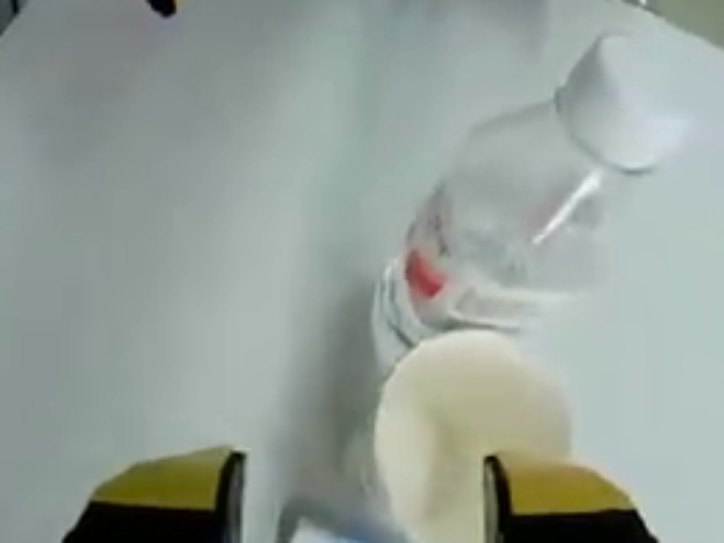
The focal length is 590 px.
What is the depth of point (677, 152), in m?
0.391
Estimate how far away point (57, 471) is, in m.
0.201
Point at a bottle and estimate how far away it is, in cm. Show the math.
Location: (501, 244)
Edge pixels: (454, 162), (600, 260)
Span in pixels = √((600 − 454)² + (260 − 162)²) = 176 px
Real span ≈ 5.3 cm
Distance from the camera = focal length × real span / span in pixels = 590 × 5.3 / 176 = 17.8 cm
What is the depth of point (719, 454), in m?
0.269
